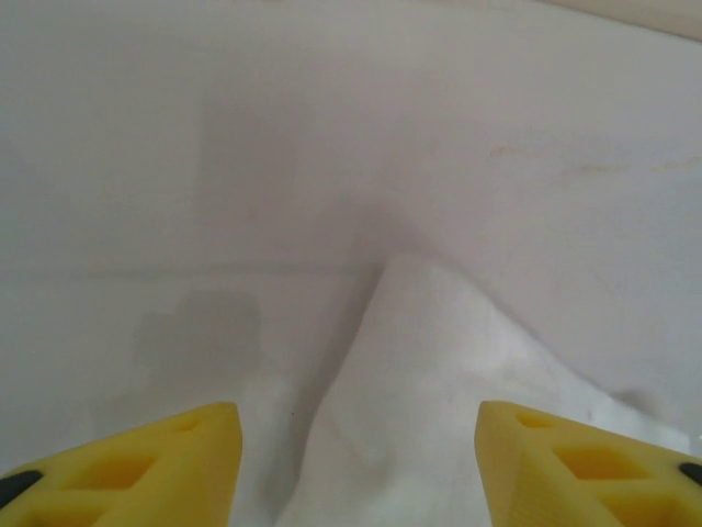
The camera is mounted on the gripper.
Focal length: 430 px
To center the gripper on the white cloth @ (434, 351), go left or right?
Right
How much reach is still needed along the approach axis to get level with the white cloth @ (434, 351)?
Around 3.7 cm
